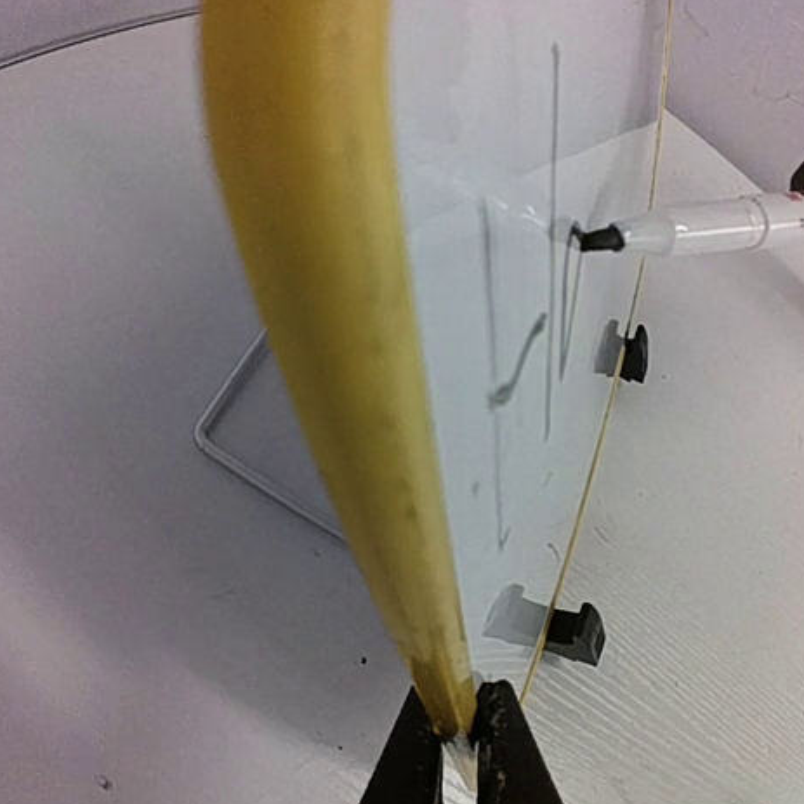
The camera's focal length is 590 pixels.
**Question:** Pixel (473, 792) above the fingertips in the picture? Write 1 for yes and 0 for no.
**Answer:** 0.

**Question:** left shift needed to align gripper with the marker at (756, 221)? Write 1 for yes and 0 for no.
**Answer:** 0

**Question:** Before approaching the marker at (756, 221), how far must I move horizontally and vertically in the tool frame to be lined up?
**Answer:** Go 1.9in right and 3.0in up.

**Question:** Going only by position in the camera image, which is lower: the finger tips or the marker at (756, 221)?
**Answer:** In the camera image, the finger tips appear lower than the marker at (756, 221).

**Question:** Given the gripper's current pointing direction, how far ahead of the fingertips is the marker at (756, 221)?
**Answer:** Around 1.3in forward.

